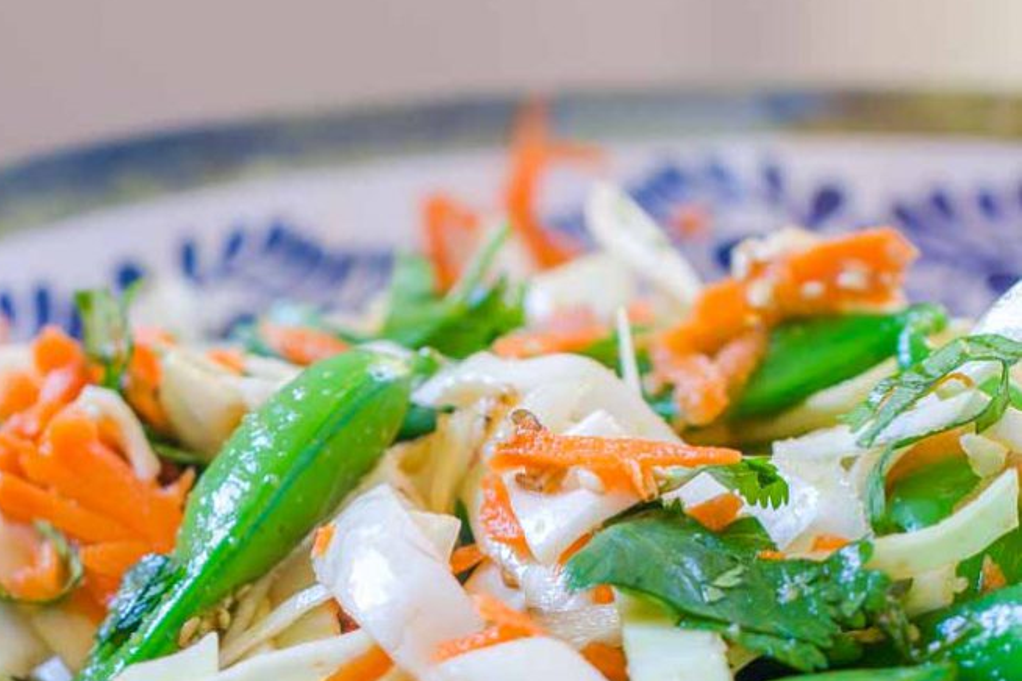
[INFO] the shredded carrot at (768, 302) aperture needed: 8 mm
[INFO] measured depth of the cilantro leaf at (744, 588): 289 mm
